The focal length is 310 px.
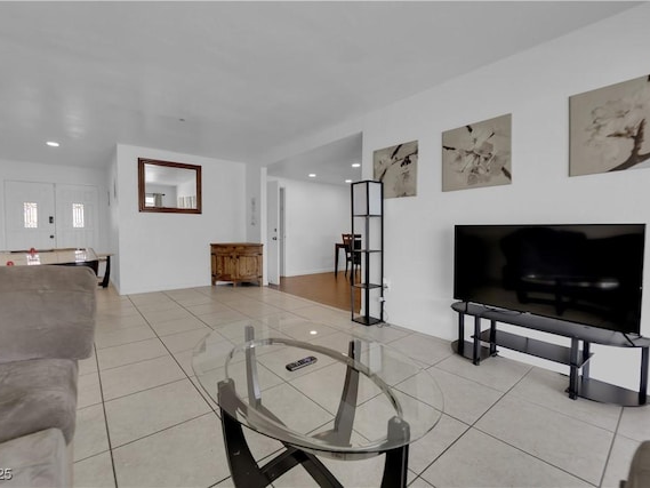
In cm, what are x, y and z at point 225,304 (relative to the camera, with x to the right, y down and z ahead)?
(-141, 85, 426)

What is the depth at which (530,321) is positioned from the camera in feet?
7.28

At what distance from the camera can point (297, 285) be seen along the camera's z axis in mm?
5916

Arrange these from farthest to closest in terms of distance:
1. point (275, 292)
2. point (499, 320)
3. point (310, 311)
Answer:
point (275, 292) > point (310, 311) > point (499, 320)

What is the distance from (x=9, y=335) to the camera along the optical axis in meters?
1.39

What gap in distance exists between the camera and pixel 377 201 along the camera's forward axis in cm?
337

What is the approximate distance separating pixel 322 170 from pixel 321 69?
3.34 meters

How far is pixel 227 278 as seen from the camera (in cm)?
553

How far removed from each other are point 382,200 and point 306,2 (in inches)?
78.1

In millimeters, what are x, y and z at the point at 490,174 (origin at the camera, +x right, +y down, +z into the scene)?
(1363, -576, 2598)

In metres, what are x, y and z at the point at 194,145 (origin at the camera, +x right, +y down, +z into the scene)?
(-2.08, -1.56, 4.79)

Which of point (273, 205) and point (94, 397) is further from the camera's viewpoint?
point (273, 205)

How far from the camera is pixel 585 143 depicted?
2141mm

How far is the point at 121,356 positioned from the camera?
8.13 ft

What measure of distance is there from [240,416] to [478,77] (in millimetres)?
3033

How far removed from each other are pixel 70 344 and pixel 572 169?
10.6 ft

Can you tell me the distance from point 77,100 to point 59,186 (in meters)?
4.04

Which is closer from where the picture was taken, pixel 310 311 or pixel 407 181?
pixel 407 181

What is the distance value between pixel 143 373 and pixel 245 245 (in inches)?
136

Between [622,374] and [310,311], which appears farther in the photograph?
[310,311]

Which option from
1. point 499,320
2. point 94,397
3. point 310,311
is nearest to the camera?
point 94,397

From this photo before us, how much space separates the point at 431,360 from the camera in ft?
8.19

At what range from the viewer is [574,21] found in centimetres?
208
